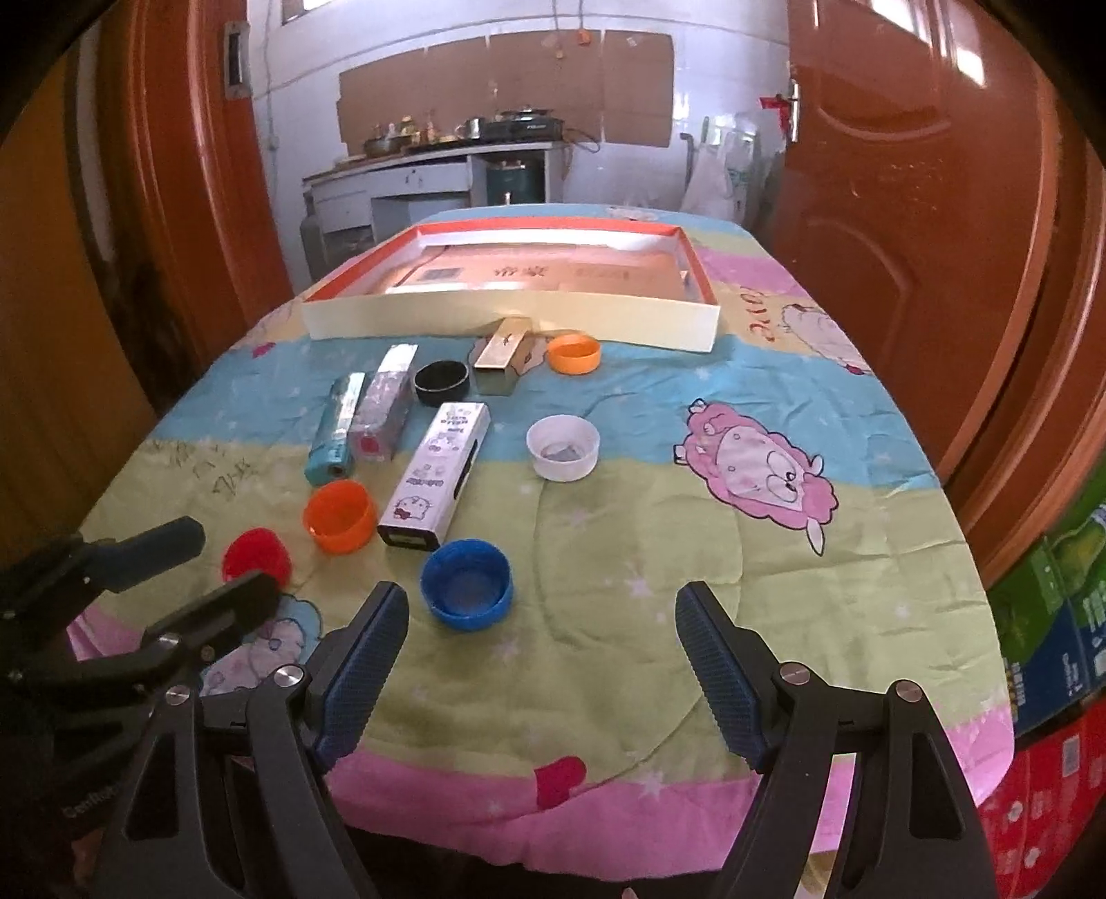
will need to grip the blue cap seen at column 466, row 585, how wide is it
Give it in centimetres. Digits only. 3.0
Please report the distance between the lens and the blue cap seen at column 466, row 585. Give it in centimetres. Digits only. 14.2
